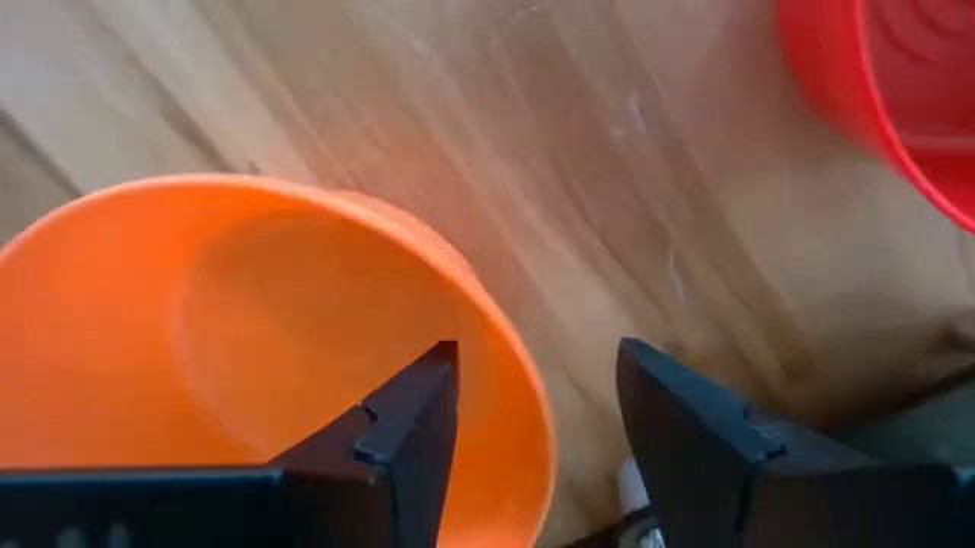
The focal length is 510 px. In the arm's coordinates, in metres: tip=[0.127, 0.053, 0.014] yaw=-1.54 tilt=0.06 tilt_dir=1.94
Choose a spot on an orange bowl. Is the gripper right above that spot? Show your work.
Orange bowl: at (221, 299)
Where the gripper would land: (543, 299)
Error right in the image: about -0.091 m
Error up in the image: about 0.000 m
Image right, in the arm's axes = (cos(yaw), sin(yaw)) = (cos(-1.54), sin(-1.54)) = (0.031, -1.000)
Image up, in the arm's axes = (-sin(yaw), cos(yaw)) = (1.000, 0.031)
Move = error right * image right + error up * image up = -0.091 * (0.031, -1.000) + 0.000 * (1.000, 0.031) = (-0.003, 0.091) m
Target = tip + move = (0.127, 0.053) + (-0.003, 0.091) = (0.124, 0.144) m
Distance to move = sqrt((-0.003)^2 + 0.091^2) = 0.091 m
Lined up (within 0.02 m)? 0.091 >= 0.02, so no
